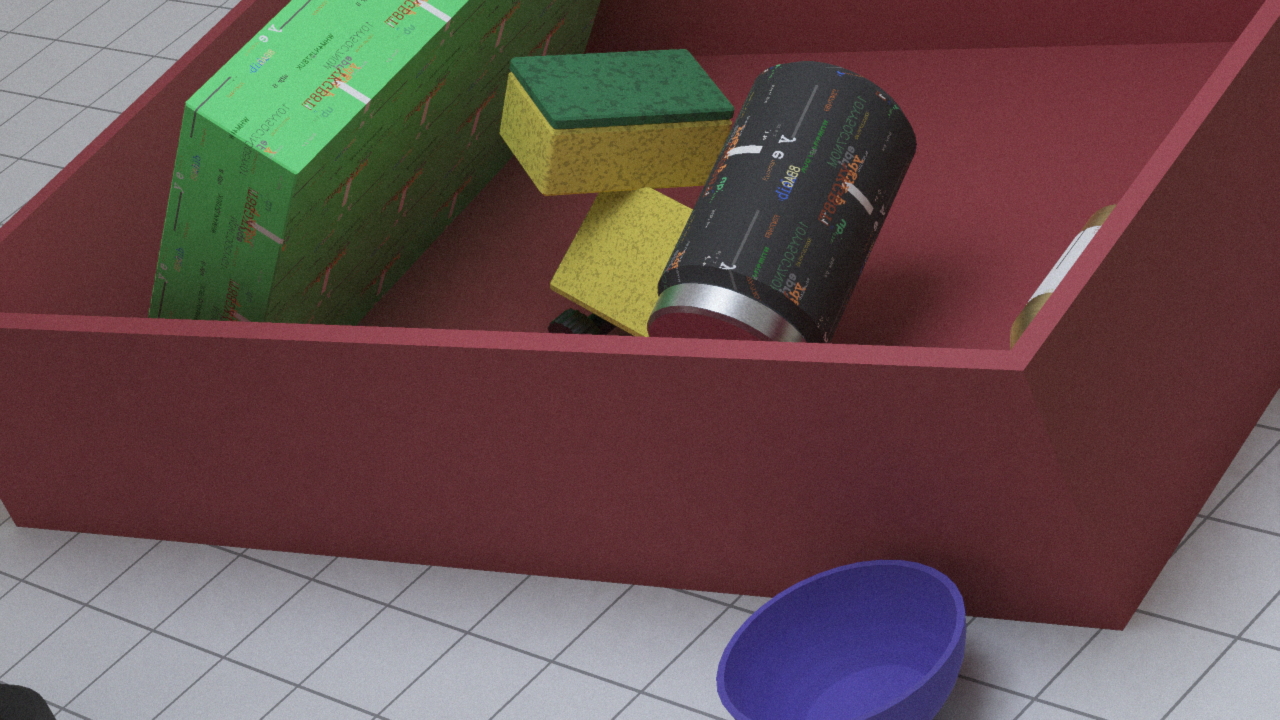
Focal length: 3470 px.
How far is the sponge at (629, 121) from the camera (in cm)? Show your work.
Physical size ≈ 10.3 cm
Opposite edges: (500, 128), (732, 116)
Apparent size = √((732 - 500)² + (128 - 116)²) = 232 px
Distance = focal length · physical size / apparent size = 3470 · 10.3 / 232 = 154.1 cm
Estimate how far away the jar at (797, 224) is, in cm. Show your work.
Physical size ≈ 7.3 cm
Opposite edges: (705, 183), (868, 256)
Apparent size = √((868 - 705)² + (256 - 183)²) = 179 px
Distance = focal length · physical size / apparent size = 3470 · 7.3 / 179 = 141.5 cm
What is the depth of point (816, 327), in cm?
139.4
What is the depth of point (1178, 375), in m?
1.291
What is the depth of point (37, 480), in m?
1.601
